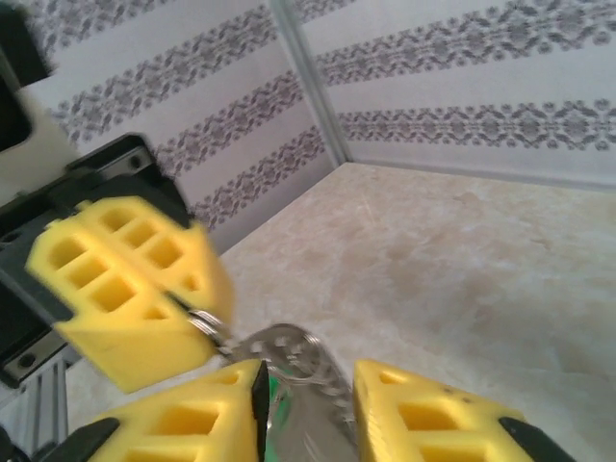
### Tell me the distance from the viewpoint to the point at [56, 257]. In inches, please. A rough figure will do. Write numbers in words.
Five inches

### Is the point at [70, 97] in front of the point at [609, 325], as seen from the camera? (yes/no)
No

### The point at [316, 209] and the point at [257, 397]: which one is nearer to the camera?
The point at [257, 397]

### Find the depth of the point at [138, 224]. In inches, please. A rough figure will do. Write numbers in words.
Five inches

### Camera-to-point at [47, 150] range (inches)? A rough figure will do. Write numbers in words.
Six inches

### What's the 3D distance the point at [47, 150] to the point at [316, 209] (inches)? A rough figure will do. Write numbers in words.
Twenty-five inches

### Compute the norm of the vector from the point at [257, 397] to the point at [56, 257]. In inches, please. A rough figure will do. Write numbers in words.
Three inches

